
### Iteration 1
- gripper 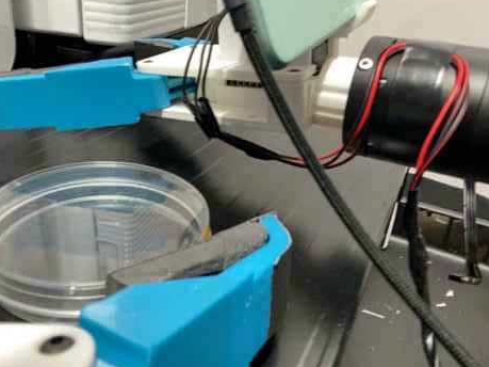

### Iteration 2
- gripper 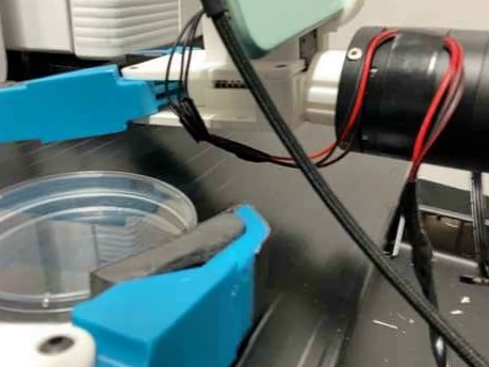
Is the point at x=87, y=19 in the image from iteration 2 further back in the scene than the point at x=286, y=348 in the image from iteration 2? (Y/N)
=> Y.
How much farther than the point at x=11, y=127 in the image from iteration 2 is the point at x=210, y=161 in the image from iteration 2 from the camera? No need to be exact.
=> Along the optical axis, the point at x=210, y=161 in the image from iteration 2 is offset behind the point at x=11, y=127 in the image from iteration 2 by 6 cm.
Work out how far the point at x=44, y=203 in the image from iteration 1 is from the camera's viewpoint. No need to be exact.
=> The z-distance from the camera to the point at x=44, y=203 in the image from iteration 1 is 20 cm.
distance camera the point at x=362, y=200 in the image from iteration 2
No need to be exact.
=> Along the camera's viewing axis, the point at x=362, y=200 in the image from iteration 2 is 26 cm out.
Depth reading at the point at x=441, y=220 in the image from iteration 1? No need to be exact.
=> Along the camera's viewing axis, the point at x=441, y=220 in the image from iteration 1 is 46 cm out.
